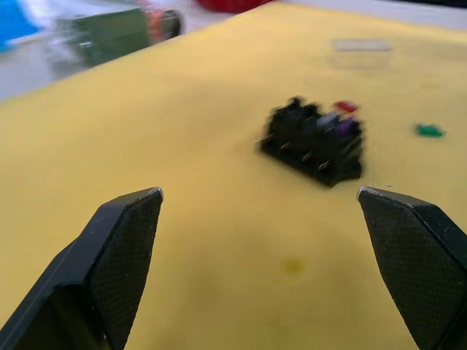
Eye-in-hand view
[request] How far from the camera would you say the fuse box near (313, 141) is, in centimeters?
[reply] about 18.8 cm
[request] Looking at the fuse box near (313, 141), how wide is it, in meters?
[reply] about 0.042 m
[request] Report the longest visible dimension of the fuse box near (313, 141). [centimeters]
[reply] about 6.8 cm
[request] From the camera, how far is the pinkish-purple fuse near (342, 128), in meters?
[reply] about 0.185 m
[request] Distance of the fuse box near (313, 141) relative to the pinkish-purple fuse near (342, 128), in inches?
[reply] about 0.8 in
